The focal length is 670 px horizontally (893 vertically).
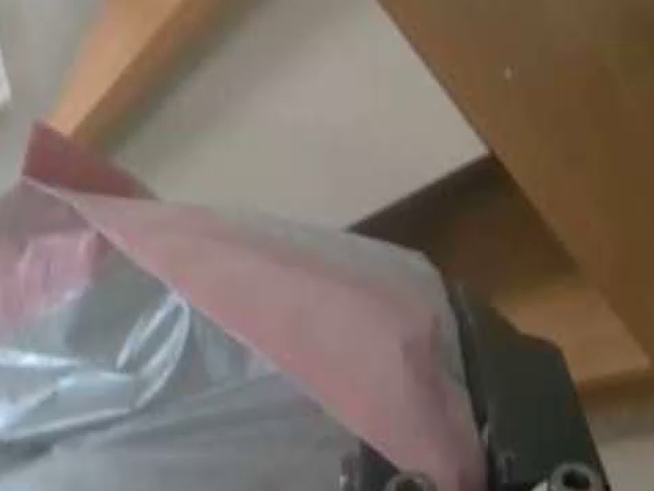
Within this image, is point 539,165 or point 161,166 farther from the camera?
point 161,166

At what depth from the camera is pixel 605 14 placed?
50.5cm

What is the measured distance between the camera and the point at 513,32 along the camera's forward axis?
0.408 metres

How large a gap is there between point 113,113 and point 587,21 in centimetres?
33.5

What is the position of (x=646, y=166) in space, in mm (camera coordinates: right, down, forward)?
(253, -47, 509)

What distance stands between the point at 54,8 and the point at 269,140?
0.408m

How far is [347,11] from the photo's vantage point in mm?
357

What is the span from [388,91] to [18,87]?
1.454ft

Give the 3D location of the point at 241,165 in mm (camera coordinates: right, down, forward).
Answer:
(-57, -40, 469)

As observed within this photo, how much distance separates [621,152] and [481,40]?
167 millimetres

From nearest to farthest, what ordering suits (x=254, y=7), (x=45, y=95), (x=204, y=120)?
1. (x=254, y=7)
2. (x=204, y=120)
3. (x=45, y=95)

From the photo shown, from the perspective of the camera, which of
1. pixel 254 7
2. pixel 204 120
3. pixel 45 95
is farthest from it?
pixel 45 95

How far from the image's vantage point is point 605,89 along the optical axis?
18.96 inches

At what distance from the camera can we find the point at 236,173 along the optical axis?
0.478m

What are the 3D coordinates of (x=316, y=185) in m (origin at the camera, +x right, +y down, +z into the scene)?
(-0.006, -0.030, 0.462)

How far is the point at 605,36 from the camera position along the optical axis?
0.498 metres

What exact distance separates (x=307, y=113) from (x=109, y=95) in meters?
0.128

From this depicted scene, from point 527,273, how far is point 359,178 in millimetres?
268

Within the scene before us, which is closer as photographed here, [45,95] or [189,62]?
[189,62]

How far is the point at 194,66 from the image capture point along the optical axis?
41.8cm

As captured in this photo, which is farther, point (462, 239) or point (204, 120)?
point (462, 239)

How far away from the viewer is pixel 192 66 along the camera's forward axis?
1.373ft

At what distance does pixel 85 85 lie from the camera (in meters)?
0.519
